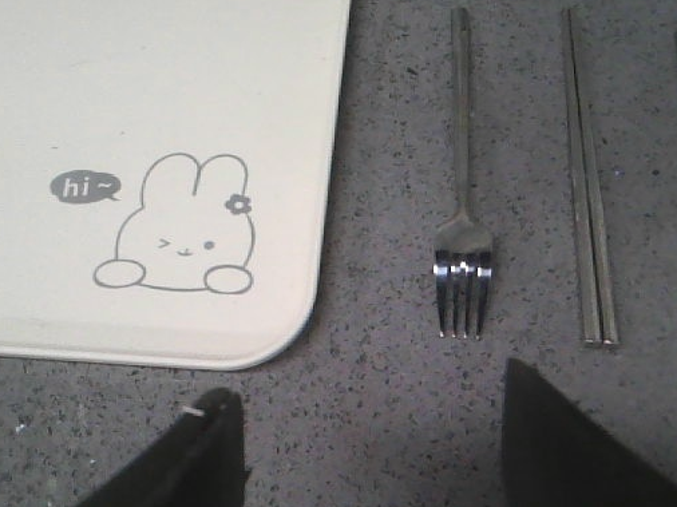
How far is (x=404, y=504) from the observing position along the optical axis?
9.37 inches

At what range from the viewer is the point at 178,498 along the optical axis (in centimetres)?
8.2

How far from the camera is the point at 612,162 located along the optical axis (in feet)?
0.991

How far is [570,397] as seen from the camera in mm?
252

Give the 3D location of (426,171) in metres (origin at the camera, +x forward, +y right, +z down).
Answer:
(0.305, 0.041, -0.038)

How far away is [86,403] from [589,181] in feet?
0.760

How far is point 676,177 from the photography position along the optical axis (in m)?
0.296

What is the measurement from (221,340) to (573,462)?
0.201 m

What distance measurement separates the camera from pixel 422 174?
0.997ft

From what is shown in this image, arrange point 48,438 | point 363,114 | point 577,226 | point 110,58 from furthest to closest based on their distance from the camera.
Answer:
1. point 110,58
2. point 363,114
3. point 577,226
4. point 48,438

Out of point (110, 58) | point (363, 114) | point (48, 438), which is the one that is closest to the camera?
point (48, 438)

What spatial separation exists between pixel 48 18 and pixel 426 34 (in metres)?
0.202

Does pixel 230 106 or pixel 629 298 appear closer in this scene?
pixel 629 298

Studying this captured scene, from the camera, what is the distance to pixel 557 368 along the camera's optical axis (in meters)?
0.258

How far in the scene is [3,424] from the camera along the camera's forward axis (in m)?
0.261

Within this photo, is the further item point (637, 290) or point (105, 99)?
point (105, 99)

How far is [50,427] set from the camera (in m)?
0.260

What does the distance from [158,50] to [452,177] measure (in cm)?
16.8

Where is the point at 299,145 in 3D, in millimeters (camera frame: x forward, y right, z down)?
(313, -19, -51)

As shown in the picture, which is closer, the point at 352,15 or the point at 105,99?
the point at 105,99

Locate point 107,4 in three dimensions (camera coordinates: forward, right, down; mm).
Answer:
(364, -125, -135)

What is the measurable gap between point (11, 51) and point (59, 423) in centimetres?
20.3

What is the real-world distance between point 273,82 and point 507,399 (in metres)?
0.248
